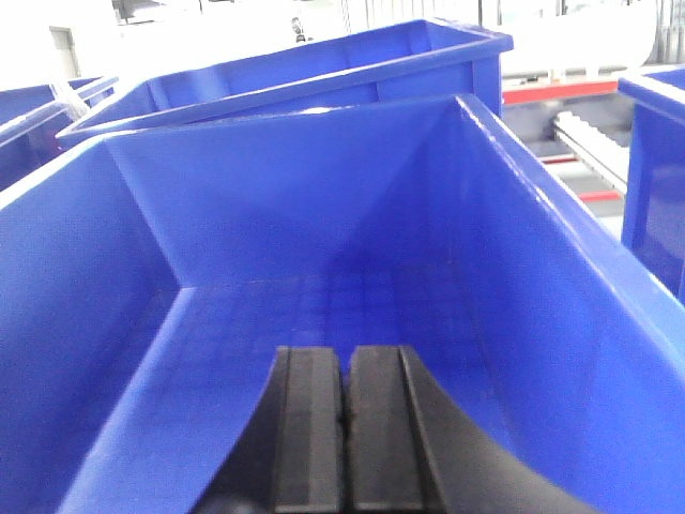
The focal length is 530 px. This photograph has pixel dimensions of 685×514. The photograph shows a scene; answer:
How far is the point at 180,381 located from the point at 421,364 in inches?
14.73

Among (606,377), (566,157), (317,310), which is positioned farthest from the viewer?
(566,157)

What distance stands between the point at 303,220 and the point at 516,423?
0.939ft

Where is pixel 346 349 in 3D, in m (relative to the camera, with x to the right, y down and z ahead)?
(0.003, 0.093, 0.445)

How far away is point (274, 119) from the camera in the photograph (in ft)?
1.642

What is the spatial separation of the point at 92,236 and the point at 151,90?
1.598 ft

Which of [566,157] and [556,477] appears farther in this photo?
[566,157]

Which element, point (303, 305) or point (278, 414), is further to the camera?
point (303, 305)

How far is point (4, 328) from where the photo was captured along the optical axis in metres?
0.349

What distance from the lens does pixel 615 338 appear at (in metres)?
0.194

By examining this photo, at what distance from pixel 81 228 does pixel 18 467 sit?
0.189 metres

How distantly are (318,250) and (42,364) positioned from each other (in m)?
0.268

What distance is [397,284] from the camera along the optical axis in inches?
20.71

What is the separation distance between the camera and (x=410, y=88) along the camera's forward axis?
0.581m

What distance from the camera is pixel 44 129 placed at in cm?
68.1

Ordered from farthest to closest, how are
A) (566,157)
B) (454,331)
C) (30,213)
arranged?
(566,157), (454,331), (30,213)

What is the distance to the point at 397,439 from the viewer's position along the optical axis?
85mm

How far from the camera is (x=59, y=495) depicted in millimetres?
348

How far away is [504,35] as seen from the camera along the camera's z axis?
567 millimetres

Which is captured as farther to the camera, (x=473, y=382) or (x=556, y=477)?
(x=473, y=382)

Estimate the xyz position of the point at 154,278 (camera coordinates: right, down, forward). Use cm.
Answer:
(-19.7, 4.1, 55.7)

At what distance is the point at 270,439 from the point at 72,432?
0.381 metres

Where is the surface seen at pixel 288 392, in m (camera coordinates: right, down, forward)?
(-0.010, 0.028, 0.096)
